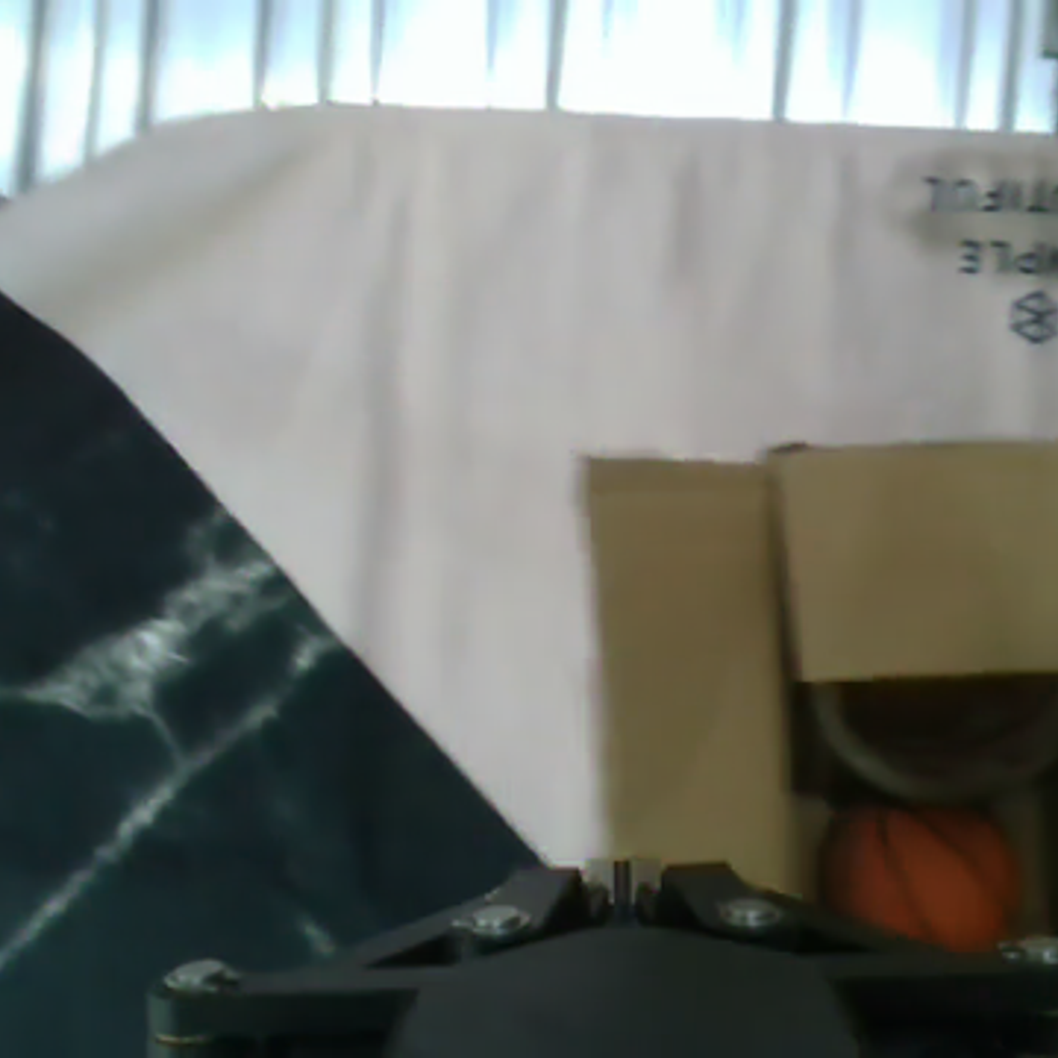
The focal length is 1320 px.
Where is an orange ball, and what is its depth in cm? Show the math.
Location: (921, 877)
Edge pixels: (824, 880), (1018, 880)
Apparent span = 1018 - 824 = 194 px
Real span ≈ 5.9 cm
Distance from the camera = focal length · real span / apparent span = 1320 · 5.9 / 194 = 40.1 cm
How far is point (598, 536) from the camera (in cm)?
28.0
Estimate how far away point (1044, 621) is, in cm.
30.0
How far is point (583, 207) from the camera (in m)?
0.459
